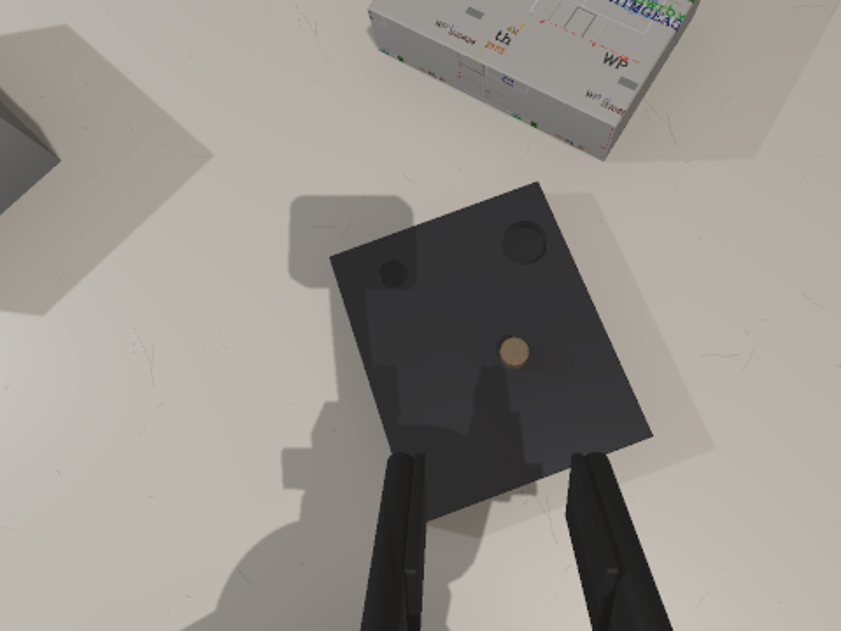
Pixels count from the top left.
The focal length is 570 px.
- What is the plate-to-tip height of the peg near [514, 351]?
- 0.3 inches
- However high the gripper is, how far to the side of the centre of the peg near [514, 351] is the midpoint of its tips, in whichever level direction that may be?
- 2.0 inches
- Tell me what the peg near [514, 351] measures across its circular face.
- 0.4 inches
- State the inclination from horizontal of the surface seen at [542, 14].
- 0°
